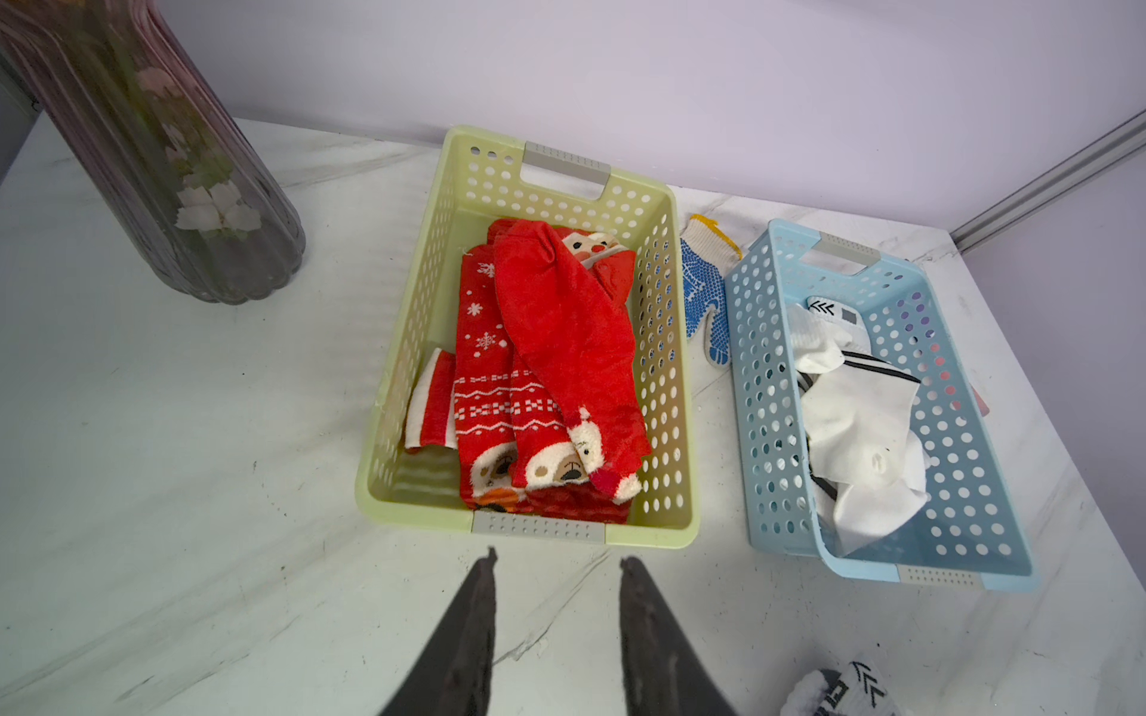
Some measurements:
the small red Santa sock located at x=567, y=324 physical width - 8 cm
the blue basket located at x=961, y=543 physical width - 23 cm
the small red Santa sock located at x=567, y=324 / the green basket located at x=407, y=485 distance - 16 cm
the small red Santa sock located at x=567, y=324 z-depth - 31 cm
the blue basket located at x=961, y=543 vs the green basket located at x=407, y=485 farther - the blue basket
